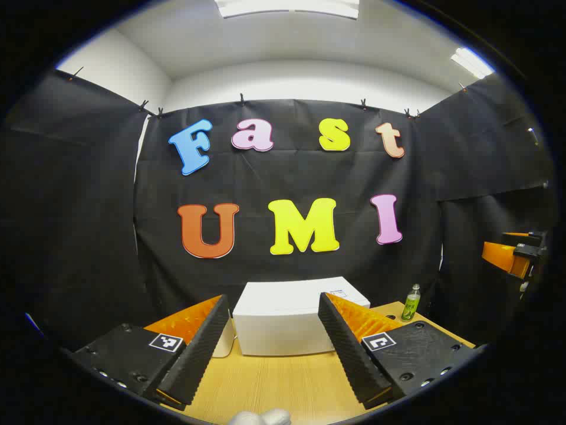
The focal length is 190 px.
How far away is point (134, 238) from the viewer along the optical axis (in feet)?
2.305

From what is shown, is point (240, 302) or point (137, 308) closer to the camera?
point (240, 302)

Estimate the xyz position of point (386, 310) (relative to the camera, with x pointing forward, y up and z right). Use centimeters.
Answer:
(67.0, -51.6, 48.9)

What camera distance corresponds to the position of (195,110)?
0.886m

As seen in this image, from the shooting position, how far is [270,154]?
91.1cm

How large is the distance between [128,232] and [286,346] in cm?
86.8

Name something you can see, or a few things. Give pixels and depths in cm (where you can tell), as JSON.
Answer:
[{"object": "microwave", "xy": [286, 319], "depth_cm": 42.4}, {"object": "table", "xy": [279, 383]}]

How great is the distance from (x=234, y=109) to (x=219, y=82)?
15.15 inches

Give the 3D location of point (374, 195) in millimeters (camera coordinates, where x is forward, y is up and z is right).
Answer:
(903, 101, 482)

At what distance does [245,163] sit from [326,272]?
731mm

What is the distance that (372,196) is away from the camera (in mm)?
901

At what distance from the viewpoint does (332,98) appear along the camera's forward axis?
993 mm

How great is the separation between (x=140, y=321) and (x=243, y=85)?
170.8 centimetres

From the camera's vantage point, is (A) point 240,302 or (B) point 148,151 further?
(B) point 148,151

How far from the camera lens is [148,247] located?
2.414ft

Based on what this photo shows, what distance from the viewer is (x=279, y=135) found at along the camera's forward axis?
0.930 m

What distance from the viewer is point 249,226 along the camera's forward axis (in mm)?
857
